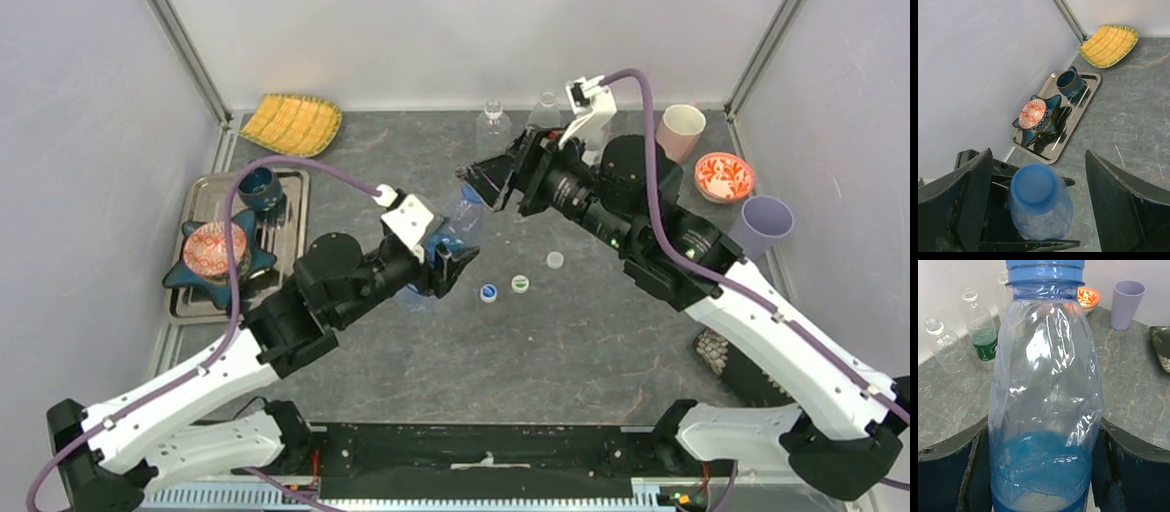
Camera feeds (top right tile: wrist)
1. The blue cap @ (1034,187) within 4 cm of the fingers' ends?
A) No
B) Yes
B
